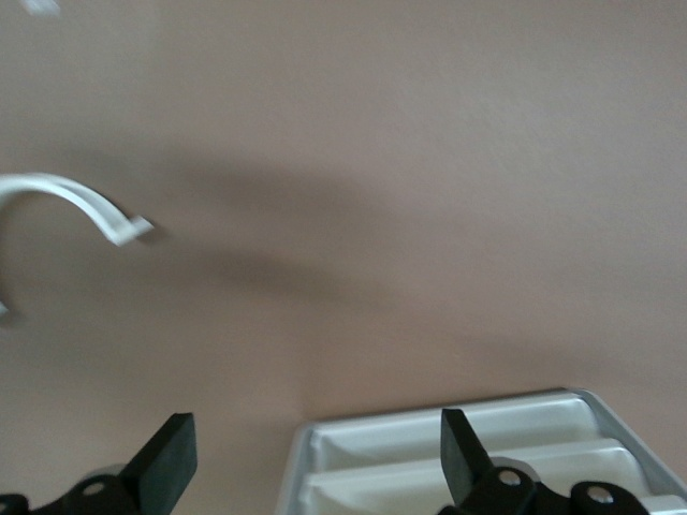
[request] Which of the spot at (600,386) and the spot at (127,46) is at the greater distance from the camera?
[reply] The spot at (600,386)
